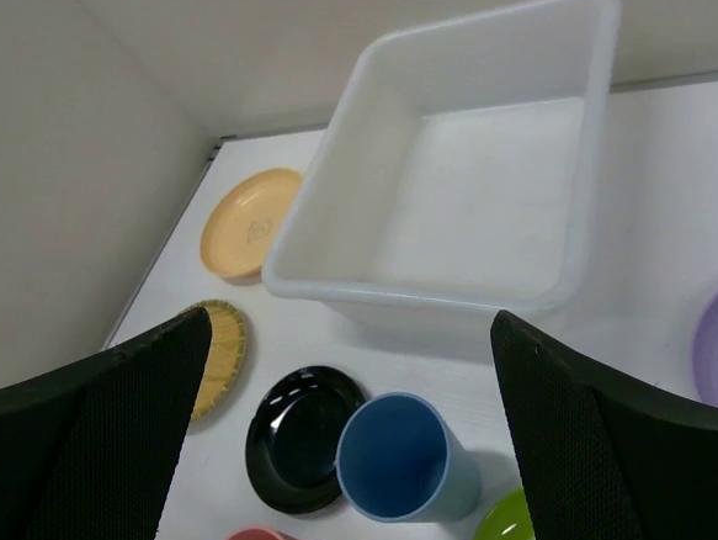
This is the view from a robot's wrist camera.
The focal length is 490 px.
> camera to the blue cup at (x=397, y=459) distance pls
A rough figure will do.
0.40 m.
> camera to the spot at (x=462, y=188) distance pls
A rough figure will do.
0.60 m.
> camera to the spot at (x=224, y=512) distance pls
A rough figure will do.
0.52 m.
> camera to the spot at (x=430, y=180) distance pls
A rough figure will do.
0.63 m.
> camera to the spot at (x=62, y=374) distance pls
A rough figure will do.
0.10 m.
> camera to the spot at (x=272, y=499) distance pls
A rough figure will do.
0.49 m.
